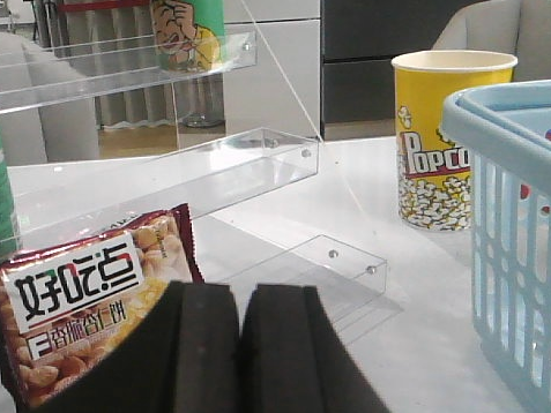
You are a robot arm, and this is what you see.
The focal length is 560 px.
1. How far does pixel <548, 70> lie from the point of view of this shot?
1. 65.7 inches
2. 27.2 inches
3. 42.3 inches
1.
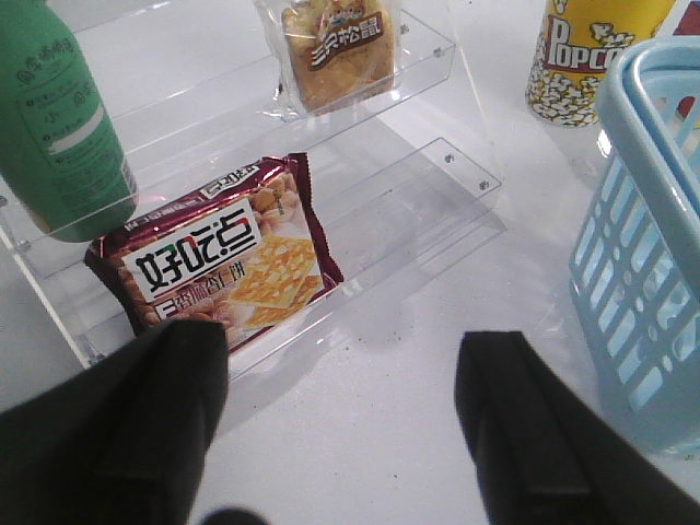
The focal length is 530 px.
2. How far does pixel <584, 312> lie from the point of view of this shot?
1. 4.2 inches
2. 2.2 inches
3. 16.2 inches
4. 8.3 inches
3.
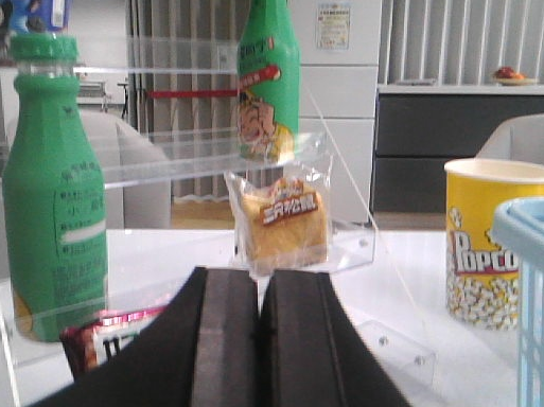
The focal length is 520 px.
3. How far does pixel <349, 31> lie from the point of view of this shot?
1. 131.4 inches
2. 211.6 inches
1.
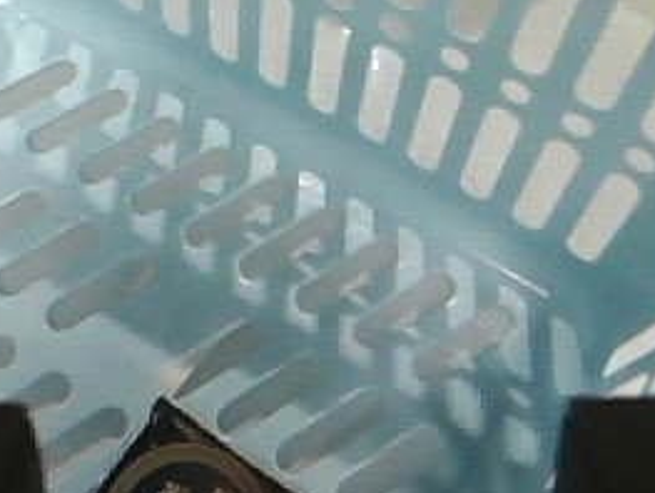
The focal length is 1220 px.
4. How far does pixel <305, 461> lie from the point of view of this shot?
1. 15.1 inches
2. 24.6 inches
1.
